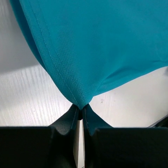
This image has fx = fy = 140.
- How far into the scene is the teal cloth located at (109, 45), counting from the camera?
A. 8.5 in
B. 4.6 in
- A.
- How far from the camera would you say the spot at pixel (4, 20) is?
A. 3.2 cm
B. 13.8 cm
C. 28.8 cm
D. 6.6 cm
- B.
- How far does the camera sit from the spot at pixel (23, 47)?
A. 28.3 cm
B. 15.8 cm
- B.
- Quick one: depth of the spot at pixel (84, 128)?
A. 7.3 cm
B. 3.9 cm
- A.
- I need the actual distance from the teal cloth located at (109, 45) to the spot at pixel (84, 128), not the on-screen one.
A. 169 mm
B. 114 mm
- A.
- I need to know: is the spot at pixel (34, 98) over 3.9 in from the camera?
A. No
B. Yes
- B.
